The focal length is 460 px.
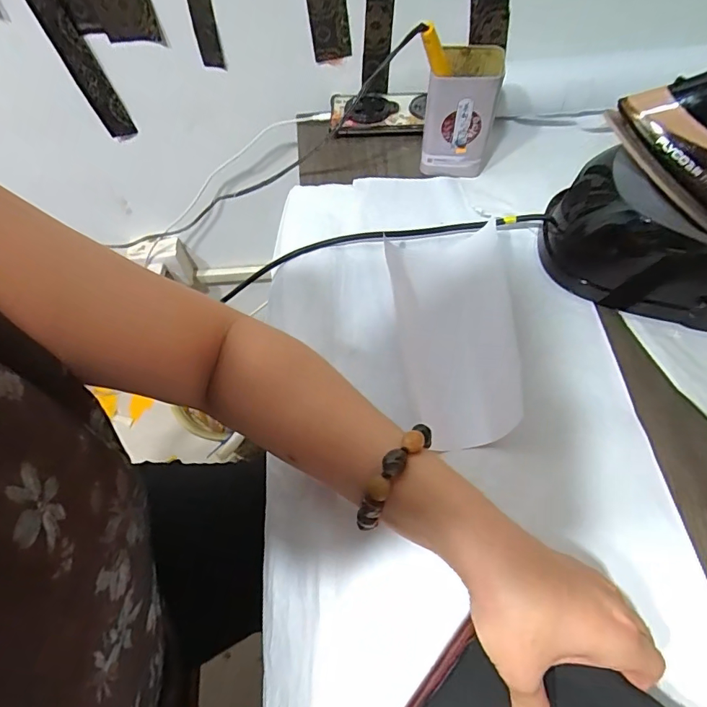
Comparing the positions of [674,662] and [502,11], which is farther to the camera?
[502,11]

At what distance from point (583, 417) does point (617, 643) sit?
0.185 metres

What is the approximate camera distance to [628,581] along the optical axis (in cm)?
32.3

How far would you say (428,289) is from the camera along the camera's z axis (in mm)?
461

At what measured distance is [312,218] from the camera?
57.1cm

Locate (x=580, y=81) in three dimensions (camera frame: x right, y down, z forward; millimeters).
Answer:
(280, -336, 565)

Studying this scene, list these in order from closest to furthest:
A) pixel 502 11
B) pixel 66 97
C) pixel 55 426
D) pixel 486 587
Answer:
1. pixel 55 426
2. pixel 486 587
3. pixel 502 11
4. pixel 66 97

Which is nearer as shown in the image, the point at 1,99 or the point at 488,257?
the point at 488,257

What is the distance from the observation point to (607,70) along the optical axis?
1.823 feet

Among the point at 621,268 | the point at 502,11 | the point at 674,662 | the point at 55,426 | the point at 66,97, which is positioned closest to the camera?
the point at 55,426

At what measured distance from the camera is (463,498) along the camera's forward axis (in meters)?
0.258

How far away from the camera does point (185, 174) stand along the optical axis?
707 millimetres

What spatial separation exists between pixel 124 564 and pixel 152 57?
1.934 feet

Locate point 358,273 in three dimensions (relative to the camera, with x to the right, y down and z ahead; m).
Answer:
(0.006, -0.082, 0.467)

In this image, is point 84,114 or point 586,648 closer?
point 586,648

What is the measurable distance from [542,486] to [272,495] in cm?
22.5

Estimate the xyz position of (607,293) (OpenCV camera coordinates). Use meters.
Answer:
(0.244, -0.058, 0.439)

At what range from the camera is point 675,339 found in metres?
0.422

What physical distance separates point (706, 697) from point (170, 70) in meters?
0.786

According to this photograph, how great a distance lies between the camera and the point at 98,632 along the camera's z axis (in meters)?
0.227

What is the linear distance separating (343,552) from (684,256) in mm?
395

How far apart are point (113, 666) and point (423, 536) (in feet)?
0.580

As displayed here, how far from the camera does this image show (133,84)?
0.591 m
